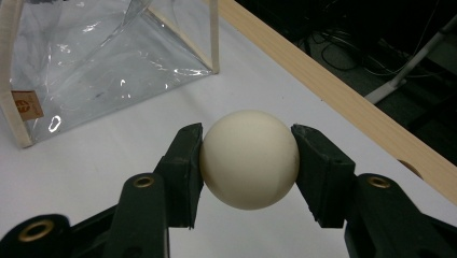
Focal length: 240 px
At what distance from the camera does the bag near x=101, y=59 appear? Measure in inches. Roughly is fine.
about 13 inches
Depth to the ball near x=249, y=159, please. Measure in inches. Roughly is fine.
about 3 inches
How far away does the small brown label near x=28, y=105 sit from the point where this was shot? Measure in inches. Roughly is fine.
about 9 inches
